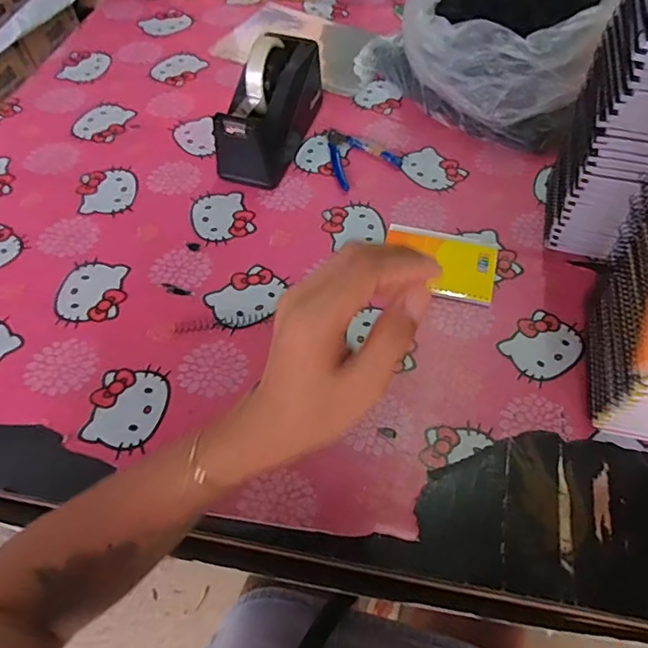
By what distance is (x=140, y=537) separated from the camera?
0.333 m

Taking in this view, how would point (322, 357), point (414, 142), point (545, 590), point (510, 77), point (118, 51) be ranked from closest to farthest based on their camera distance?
point (322, 357), point (545, 590), point (510, 77), point (414, 142), point (118, 51)

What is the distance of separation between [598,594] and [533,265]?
0.341 m

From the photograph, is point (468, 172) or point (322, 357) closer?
point (322, 357)

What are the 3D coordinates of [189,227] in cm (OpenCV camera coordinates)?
(-15.8, -11.7, 64.3)

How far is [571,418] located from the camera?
475mm

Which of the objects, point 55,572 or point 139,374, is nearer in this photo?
point 55,572

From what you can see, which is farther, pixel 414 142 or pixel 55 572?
pixel 414 142

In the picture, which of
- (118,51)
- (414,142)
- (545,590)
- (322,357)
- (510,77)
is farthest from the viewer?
(118,51)

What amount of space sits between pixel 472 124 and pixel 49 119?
23.59 inches

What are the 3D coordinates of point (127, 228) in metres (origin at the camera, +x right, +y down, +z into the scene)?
(-0.233, -0.116, 0.653)

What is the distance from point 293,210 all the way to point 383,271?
0.410 metres

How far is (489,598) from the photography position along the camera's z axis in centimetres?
40.6

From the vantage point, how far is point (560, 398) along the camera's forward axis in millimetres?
487

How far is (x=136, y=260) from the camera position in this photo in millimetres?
619

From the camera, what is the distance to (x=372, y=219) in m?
0.634

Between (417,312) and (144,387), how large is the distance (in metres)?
0.351

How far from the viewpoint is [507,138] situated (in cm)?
68.5

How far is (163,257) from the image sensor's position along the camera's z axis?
0.619 m

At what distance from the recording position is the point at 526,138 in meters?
0.664

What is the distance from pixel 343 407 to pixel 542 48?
537mm

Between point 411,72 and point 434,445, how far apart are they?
552mm

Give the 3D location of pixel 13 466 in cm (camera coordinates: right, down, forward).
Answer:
(-27.2, 12.6, 49.4)
